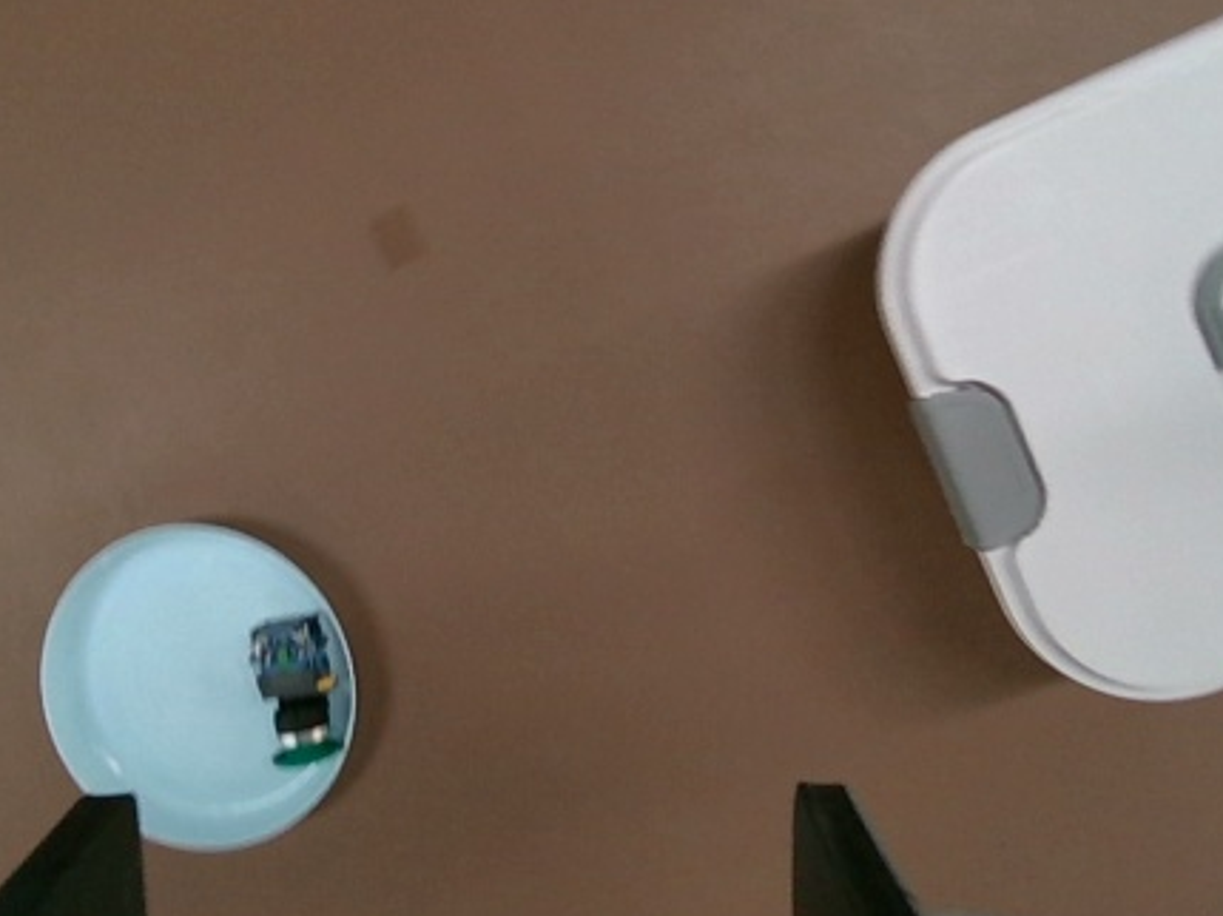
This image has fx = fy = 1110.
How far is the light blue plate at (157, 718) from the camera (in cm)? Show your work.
Real span ≈ 18.6 cm
Opposite edges: (197, 524), (197, 849)
Span in the image = 849 - 524 = 325 px
Distance from the camera = focal length × real span / span in the image = 1110 × 18.6 / 325 = 63.5 cm
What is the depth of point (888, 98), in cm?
56.8
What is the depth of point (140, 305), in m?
0.622
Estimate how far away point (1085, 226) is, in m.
0.415
